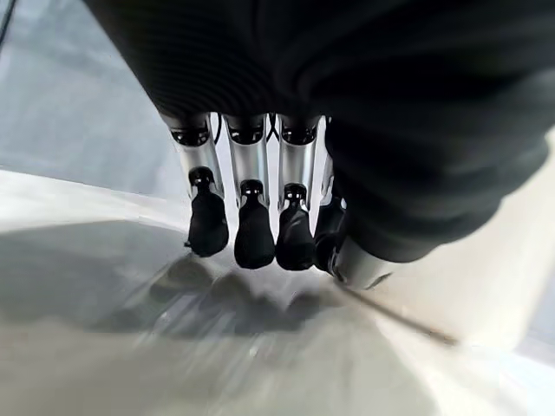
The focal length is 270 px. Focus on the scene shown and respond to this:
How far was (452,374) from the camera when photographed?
0.268 ft

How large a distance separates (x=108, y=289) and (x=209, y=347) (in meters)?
0.042

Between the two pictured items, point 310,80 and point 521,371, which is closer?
point 310,80

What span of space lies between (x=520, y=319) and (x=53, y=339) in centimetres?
18.3

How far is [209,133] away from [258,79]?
0.066 metres

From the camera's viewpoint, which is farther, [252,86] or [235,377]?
[235,377]

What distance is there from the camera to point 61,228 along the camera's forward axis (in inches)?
4.72

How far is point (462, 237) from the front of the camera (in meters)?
0.062

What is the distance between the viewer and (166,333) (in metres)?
0.082

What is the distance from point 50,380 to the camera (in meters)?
0.060

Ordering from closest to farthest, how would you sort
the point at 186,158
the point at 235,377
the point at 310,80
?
the point at 310,80
the point at 235,377
the point at 186,158

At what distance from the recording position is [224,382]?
0.237 feet

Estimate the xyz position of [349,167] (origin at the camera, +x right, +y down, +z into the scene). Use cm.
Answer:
(1.6, -1.4, 6.6)

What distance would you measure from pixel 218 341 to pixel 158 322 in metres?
0.020

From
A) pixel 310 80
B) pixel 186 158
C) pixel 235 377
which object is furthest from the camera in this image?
pixel 186 158

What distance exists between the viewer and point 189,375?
74 millimetres

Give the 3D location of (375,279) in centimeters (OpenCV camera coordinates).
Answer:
(3.4, 2.0, 10.0)

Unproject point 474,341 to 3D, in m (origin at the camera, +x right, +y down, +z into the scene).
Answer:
(0.077, 0.047, 0.108)

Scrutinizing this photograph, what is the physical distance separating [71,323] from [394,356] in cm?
11.7

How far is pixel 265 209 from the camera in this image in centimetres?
12.6

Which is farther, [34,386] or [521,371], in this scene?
[521,371]

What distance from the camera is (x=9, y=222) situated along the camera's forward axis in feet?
0.370

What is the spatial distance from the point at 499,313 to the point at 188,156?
0.149 metres
